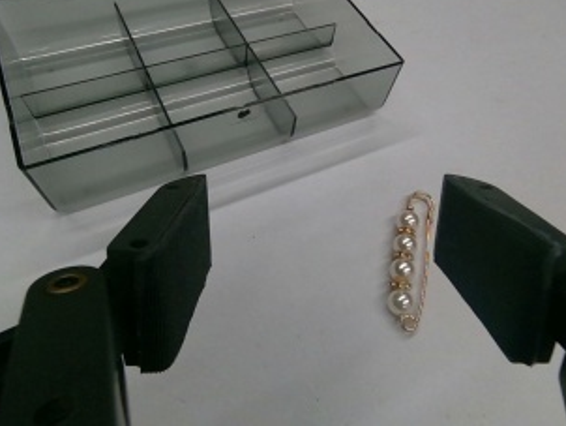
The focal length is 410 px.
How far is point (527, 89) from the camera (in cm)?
27.9
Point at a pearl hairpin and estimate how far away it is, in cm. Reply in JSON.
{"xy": [402, 303], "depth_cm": 18.2}
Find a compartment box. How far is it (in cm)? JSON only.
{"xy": [169, 72], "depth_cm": 22.7}
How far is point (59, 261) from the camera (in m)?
0.181
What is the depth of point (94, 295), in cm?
6.7
